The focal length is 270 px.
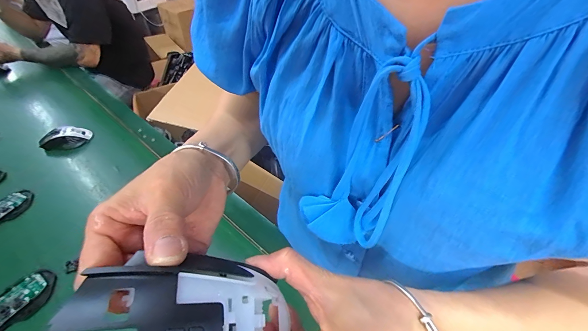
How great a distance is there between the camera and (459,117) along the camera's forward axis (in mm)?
139

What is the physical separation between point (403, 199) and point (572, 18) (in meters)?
0.11

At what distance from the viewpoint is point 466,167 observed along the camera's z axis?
0.456 ft

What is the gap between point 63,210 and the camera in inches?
26.15

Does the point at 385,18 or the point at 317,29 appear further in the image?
the point at 317,29

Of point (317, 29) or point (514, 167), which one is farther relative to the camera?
point (317, 29)

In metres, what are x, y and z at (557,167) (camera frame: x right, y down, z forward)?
(0.118, 0.001, 0.120)

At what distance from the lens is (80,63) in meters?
1.04

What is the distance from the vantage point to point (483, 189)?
5.38 inches

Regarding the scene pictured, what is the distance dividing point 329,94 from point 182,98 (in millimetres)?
650

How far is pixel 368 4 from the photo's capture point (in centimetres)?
14.0

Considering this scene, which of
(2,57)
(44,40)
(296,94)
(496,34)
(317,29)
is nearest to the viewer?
(496,34)

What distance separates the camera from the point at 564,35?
0.351ft

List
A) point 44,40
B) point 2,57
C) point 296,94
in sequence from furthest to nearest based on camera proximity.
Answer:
point 44,40 → point 2,57 → point 296,94

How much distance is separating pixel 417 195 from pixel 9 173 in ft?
2.84

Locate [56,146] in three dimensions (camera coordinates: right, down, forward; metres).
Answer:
(-0.605, -0.049, 0.684)

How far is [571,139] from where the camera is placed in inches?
4.54

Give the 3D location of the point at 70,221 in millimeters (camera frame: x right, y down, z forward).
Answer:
(-577, 144, 693)

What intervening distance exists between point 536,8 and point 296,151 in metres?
0.14

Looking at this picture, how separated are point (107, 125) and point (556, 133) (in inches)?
37.86

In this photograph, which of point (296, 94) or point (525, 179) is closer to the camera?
point (525, 179)

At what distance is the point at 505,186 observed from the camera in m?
0.13

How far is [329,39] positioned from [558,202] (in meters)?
0.14
